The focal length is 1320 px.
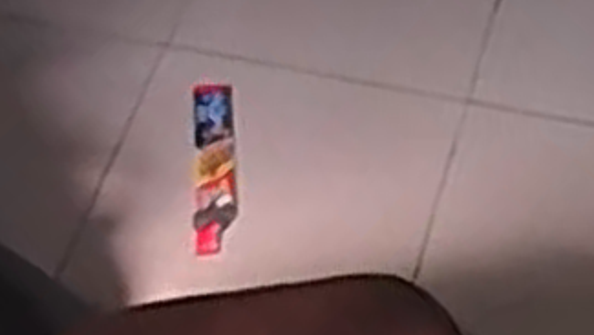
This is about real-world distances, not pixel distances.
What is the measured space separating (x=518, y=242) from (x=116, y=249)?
0.457m

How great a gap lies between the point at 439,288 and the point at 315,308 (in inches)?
20.70

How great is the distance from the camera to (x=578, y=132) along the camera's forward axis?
153.9 centimetres

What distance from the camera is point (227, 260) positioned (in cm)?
150.6

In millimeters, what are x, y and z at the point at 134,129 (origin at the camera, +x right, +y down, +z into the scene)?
(-196, -47, 1616)

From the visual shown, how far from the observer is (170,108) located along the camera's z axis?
161.3 cm

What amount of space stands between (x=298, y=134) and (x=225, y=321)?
57.3 centimetres

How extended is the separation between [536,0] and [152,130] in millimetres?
500

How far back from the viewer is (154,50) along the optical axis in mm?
1665

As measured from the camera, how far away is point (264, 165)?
61.74 inches

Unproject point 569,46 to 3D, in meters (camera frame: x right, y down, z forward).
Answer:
(0.331, -0.147, 1.592)

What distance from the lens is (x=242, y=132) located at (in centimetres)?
159.7

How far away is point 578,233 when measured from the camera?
1.489 meters

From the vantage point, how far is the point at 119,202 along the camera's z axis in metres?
1.558

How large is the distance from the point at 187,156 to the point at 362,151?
207 millimetres

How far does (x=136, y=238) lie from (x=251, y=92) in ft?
0.785

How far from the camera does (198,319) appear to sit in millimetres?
1058

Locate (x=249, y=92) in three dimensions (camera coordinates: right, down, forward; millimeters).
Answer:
(-58, -92, 1629)
